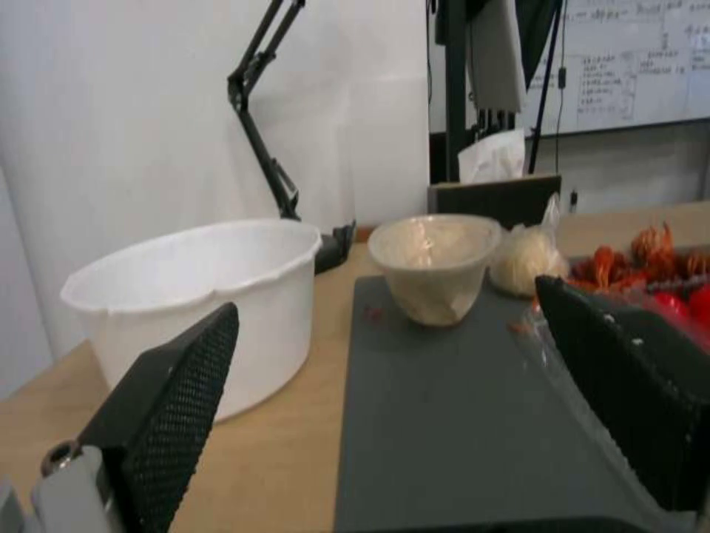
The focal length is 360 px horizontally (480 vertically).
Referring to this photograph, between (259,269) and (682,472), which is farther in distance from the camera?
(259,269)

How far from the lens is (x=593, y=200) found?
2.775m

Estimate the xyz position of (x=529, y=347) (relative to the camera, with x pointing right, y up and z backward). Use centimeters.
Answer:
(16.7, -5.5, -34.3)

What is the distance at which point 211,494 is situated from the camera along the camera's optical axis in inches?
9.76

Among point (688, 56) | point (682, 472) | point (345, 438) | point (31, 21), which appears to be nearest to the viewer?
point (682, 472)

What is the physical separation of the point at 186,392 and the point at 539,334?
1.129 feet

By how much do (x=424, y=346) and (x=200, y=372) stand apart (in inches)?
11.84

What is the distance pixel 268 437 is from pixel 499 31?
1261 millimetres

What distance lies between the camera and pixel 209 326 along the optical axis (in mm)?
100

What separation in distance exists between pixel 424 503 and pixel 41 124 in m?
0.935

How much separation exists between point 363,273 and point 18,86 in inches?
30.39

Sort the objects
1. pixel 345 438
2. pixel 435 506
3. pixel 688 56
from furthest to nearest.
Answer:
1. pixel 688 56
2. pixel 345 438
3. pixel 435 506

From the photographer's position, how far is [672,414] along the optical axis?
2.69 inches

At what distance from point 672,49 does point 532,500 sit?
3.101 meters

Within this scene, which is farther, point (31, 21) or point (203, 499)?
point (31, 21)

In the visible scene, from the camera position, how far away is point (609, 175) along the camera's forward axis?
2.723 m

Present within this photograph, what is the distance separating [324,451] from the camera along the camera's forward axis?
270 mm

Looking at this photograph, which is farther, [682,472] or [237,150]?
[237,150]

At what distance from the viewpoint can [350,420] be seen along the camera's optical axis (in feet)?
0.951

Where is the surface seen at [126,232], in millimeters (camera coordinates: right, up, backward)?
(-508, 62, -789)

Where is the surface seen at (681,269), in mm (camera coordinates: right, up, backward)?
(358, 1, -392)

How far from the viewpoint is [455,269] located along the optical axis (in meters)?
0.333

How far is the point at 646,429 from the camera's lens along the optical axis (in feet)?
0.247
